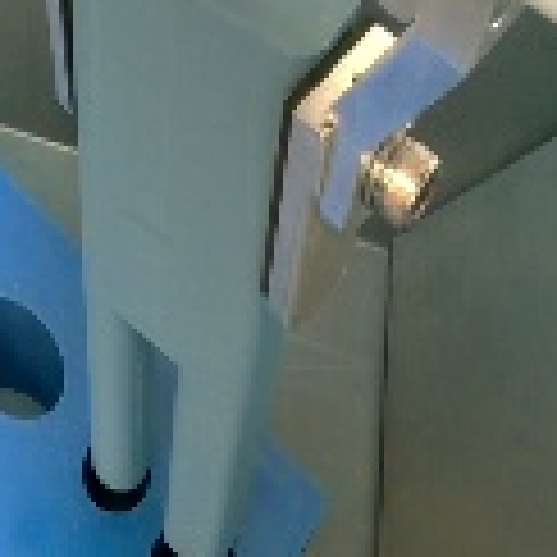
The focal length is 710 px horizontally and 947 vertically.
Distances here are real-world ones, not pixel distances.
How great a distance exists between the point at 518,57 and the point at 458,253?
6.8cm

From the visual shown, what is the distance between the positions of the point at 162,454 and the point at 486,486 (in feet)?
0.40

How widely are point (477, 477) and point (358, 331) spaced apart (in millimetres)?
86

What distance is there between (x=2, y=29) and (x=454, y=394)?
247mm

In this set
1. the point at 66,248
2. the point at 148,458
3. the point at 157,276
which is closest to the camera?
the point at 157,276

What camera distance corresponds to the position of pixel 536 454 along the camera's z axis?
27.2 centimetres

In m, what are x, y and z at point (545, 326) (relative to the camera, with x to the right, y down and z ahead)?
(0.102, 0.014, 0.295)

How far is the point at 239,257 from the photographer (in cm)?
13.6

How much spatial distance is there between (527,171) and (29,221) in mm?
218

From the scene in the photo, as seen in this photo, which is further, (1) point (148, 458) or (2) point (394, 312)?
(2) point (394, 312)

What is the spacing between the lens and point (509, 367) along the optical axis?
0.974 feet

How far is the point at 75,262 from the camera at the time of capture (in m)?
0.27

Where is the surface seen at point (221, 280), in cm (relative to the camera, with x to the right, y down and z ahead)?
(-1.2, 0.0, 14.3)

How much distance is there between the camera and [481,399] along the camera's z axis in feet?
0.98

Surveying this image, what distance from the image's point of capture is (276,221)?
129 millimetres

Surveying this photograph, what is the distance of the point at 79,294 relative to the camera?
262 mm

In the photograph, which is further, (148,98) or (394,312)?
(394,312)

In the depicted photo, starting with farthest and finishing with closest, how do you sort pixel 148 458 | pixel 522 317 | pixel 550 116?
pixel 550 116, pixel 522 317, pixel 148 458

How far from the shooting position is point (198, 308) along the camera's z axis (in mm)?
151

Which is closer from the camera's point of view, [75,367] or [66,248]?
[75,367]

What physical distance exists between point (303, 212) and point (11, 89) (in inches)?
11.18

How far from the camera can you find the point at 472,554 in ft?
0.88

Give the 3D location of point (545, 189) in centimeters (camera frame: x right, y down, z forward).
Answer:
(11.2, -2.8, 32.7)
